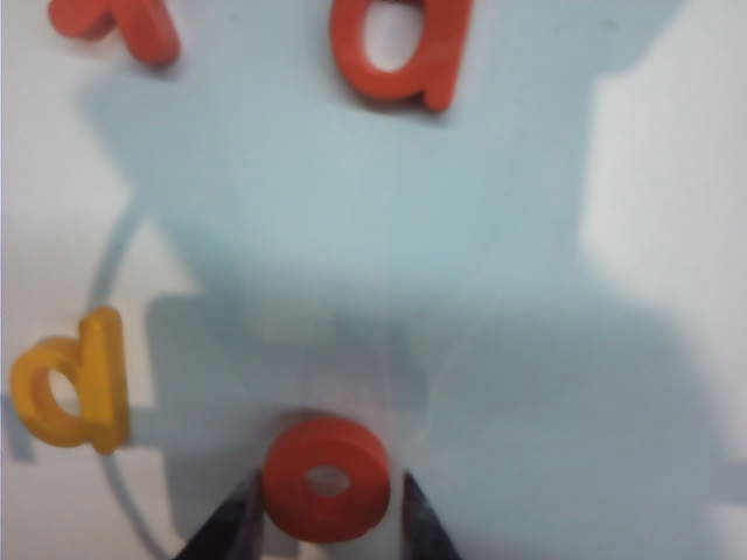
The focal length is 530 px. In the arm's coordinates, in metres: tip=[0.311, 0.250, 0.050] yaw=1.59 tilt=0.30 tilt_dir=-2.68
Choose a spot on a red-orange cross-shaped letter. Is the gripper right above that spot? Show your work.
Red-orange cross-shaped letter: pixel (144, 20)
Where the gripper would land: (335, 472)
Offset right in the picture ≈ -0.032 m
Offset up in the picture ≈ 0.079 m
Picture right, in the arm's axes = (cos(yaw), sin(yaw)) = (cos(1.59), sin(1.59)) = (-0.019, 1.000)
Picture up, in the arm's axes = (-sin(yaw), cos(yaw)) = (-1.000, -0.019)
Move = offset right · picture right + offset up · picture up = -0.032 · (-0.019, 1.000) + 0.079 · (-1.000, -0.019) = (-0.078, -0.034) m
Goal = tip + move = (0.311, 0.250) + (-0.078, -0.034) = (0.233, 0.216) m
Length of the move = √((-0.078)² + (-0.034)²) = 0.085 m
Lined up (within 0.02 m)? 0.085 ≥ 0.02, so no
